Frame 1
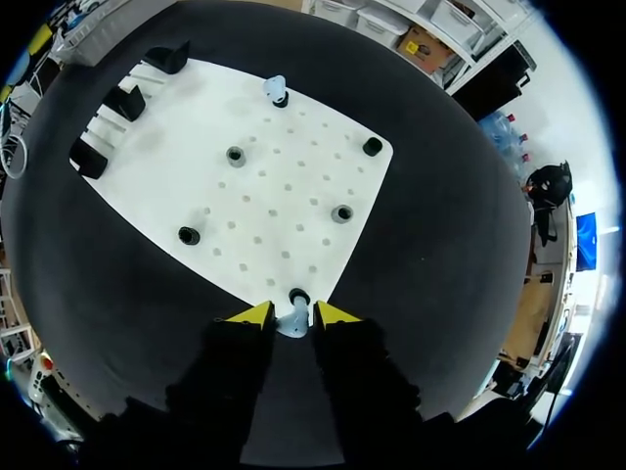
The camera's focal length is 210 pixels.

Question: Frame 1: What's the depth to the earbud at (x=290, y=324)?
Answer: About 9.4 cm from the camera.

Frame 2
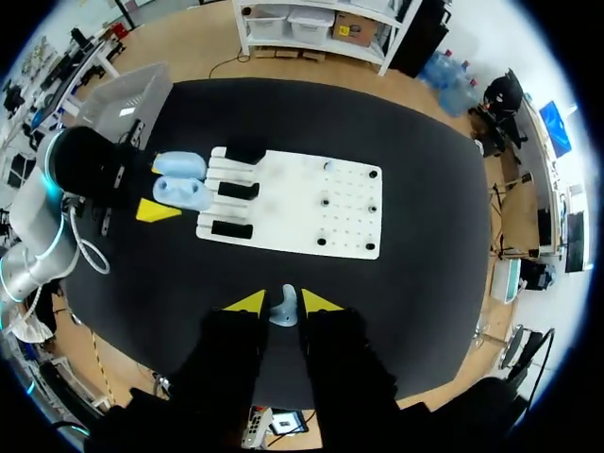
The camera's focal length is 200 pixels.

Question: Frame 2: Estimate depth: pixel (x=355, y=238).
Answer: Somewhere near 30.2 cm.

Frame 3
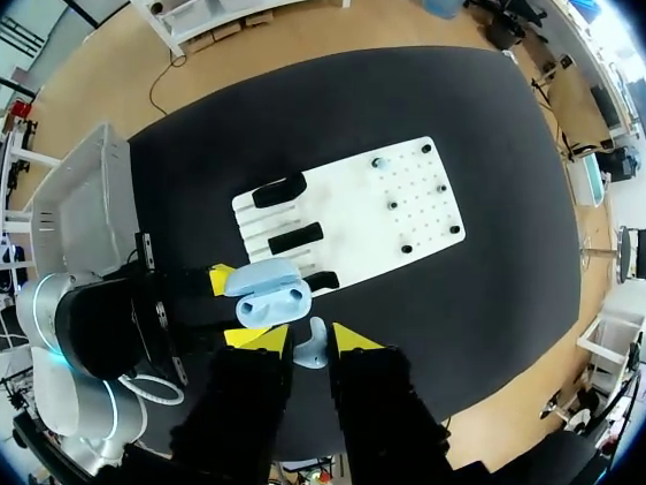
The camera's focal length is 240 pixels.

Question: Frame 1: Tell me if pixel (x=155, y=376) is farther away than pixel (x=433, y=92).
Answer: No.

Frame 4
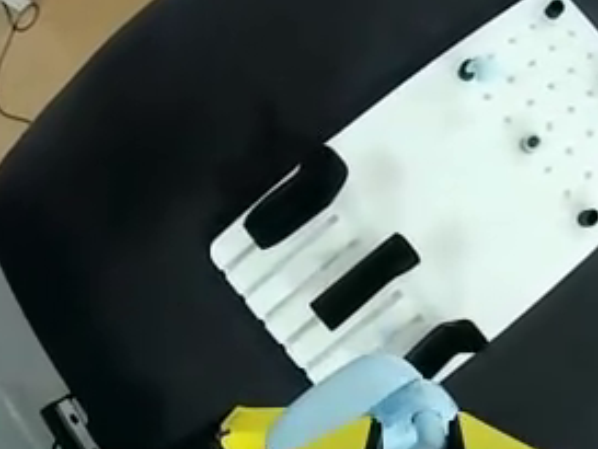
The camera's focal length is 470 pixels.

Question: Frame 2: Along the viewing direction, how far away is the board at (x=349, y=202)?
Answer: Roughly 30.8 cm.

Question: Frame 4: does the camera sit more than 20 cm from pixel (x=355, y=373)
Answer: No.

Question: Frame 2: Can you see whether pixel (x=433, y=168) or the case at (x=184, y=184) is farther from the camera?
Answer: The more distant is pixel (x=433, y=168).

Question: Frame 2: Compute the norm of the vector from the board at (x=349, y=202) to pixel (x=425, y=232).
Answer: Roughly 16.5 cm.

